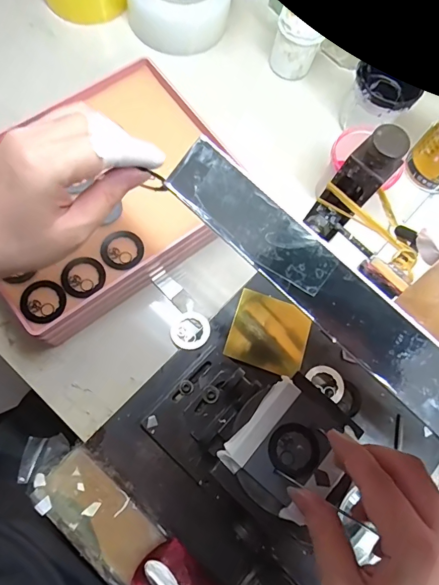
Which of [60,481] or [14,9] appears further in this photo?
[14,9]

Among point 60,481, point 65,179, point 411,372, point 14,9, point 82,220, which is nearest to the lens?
point 411,372

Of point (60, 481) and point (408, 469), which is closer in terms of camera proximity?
point (408, 469)

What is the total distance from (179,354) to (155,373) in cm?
2.9

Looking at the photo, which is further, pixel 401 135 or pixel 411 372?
pixel 401 135

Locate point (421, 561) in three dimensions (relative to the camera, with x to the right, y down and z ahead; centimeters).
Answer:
(10.1, 13.5, 20.0)

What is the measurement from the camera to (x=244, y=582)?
1.065 feet

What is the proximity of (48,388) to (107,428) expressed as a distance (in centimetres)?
6.7

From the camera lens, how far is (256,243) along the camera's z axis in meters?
0.116

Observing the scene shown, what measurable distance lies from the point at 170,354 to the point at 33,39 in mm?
418

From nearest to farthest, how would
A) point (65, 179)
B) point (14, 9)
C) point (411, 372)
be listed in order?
point (411, 372)
point (65, 179)
point (14, 9)

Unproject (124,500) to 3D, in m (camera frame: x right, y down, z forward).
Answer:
(-0.082, 0.180, 0.329)

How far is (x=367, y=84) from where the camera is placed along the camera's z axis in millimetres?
440

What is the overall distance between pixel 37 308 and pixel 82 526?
187 mm

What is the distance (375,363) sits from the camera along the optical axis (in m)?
0.112

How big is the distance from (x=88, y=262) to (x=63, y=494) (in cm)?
20.1

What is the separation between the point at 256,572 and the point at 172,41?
0.562 metres

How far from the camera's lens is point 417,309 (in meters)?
0.254

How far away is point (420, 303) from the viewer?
25.3cm

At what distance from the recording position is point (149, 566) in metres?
0.291

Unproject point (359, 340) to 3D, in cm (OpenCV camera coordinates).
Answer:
(3.8, 1.4, 11.2)

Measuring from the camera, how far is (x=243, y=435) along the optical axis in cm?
29.3

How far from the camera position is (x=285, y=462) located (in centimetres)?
28.8
